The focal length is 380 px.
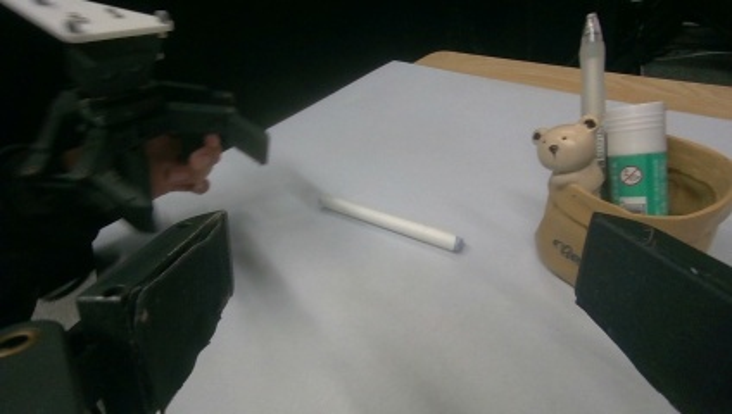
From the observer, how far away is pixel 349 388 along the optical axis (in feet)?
0.724

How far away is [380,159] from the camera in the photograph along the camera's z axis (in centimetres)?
40.2

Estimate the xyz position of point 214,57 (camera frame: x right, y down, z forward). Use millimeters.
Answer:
(-315, -312, 783)

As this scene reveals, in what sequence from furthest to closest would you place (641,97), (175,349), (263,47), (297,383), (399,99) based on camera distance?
1. (263,47)
2. (399,99)
3. (641,97)
4. (297,383)
5. (175,349)

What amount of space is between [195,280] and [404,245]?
0.770 feet

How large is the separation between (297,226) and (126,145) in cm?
15.4

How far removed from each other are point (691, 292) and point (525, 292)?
18.7 centimetres

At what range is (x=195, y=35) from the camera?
0.750 metres

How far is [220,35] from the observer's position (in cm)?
78.2

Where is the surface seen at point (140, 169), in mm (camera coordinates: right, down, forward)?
(-152, -25, 252)

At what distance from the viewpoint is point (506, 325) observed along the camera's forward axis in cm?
22.5

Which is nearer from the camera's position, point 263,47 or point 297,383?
point 297,383

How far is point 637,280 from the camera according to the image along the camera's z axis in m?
0.072

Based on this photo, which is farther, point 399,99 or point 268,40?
point 268,40

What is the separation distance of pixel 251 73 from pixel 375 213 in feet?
2.179

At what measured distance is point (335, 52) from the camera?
1010mm

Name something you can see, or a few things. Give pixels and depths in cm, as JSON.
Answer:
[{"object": "green-labelled white tube", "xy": [637, 157], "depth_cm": 18.9}, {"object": "upright grey pen", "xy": [593, 56], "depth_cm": 20.1}]

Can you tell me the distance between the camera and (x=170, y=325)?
0.212ft
